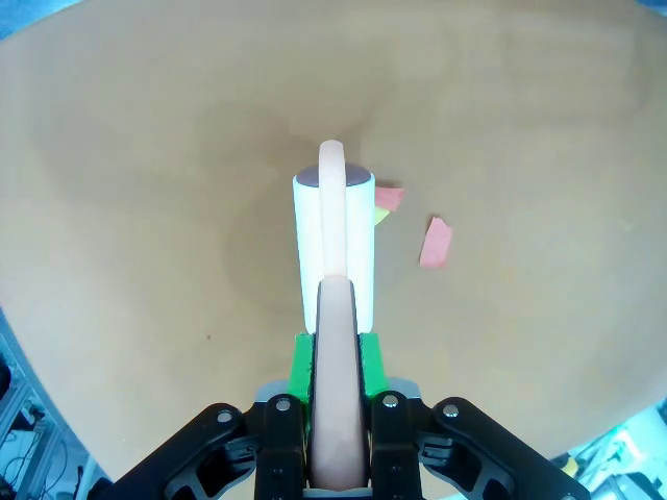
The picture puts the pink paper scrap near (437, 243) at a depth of 26.4 cm.
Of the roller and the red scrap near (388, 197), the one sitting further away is the red scrap.
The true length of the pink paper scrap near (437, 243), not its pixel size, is 3.6 cm.
